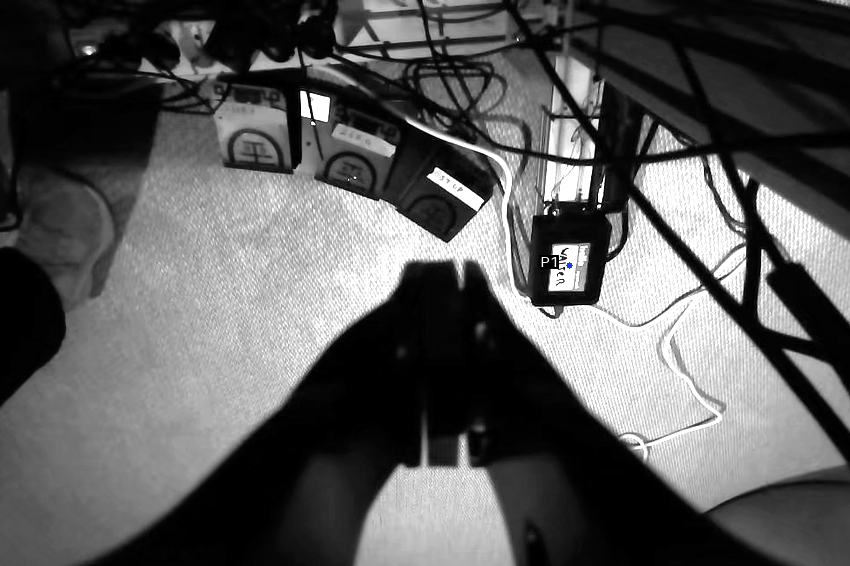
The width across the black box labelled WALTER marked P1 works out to 10 centimeters.
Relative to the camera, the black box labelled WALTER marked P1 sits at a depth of 67 centimeters.
